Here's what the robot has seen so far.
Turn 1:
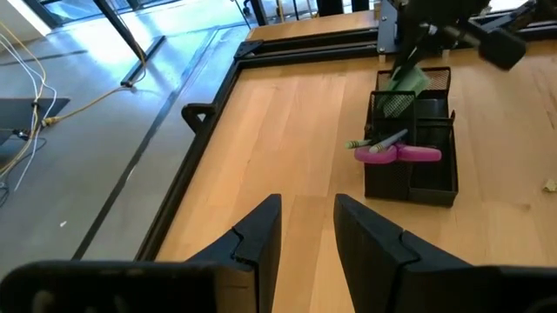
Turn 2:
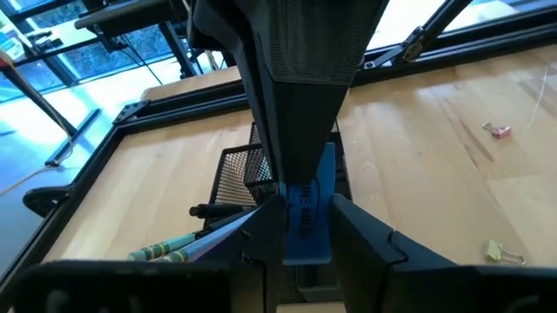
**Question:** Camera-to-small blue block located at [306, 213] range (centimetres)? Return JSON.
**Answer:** {"answer_cm": 10.3}

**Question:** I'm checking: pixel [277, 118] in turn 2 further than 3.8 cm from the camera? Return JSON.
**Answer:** {"answer": true}

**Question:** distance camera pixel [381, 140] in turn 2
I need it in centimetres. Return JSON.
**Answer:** {"answer_cm": 34.6}

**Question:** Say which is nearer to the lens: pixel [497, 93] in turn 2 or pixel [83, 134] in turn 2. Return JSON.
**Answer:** {"answer": "pixel [497, 93] in turn 2"}

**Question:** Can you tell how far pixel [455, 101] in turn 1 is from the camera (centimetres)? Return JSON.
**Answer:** {"answer_cm": 43.5}

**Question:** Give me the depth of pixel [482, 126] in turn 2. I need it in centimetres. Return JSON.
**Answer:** {"answer_cm": 31.7}

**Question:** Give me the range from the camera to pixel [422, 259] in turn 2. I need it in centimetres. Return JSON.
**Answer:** {"answer_cm": 5.9}

